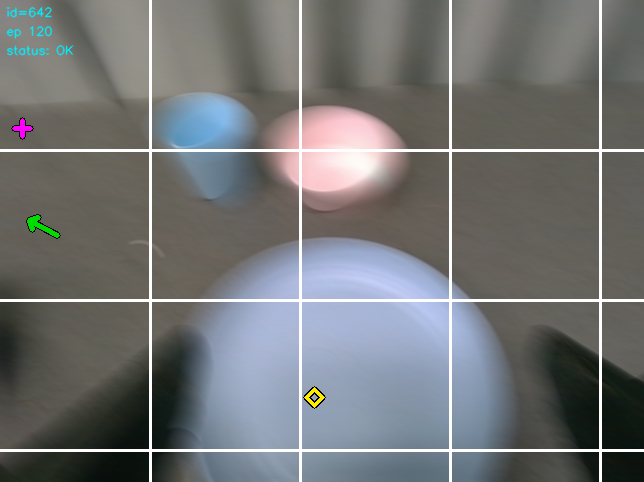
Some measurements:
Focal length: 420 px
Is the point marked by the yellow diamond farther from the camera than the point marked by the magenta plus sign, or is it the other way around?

point marked by the magenta plus sign

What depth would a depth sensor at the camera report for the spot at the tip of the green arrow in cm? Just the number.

42.0

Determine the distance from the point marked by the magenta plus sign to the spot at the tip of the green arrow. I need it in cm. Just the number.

15.9

